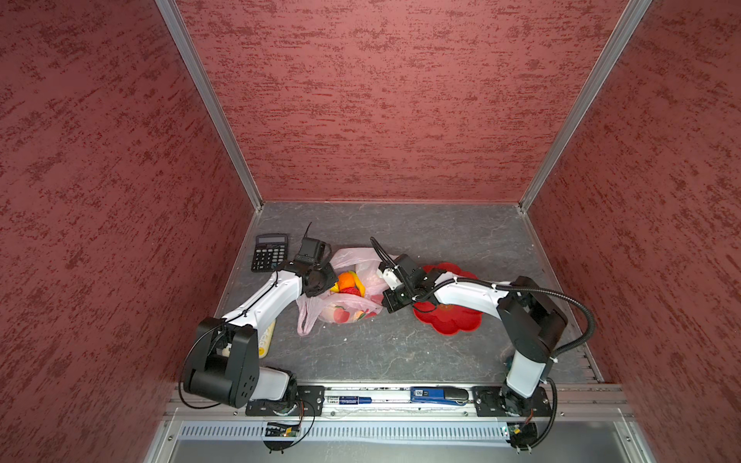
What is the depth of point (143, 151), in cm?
66.3
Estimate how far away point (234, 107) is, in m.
0.943
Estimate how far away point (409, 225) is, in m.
1.166
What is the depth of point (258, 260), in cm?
102.3
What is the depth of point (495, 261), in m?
1.056
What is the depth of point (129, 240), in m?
0.627
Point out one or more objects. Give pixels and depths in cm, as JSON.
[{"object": "perforated metal front rail", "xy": [311, 431], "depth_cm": 71.6}]
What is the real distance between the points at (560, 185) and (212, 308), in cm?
132.4
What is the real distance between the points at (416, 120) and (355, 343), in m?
0.759
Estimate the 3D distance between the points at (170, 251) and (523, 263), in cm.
114.8
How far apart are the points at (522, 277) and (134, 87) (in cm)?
93.7
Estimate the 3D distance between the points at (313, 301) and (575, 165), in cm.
98.9
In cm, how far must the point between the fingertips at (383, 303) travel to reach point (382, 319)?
5.4
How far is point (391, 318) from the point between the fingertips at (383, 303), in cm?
6.0
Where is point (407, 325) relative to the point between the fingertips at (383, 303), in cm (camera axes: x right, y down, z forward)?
7.8, 7.0, -0.2
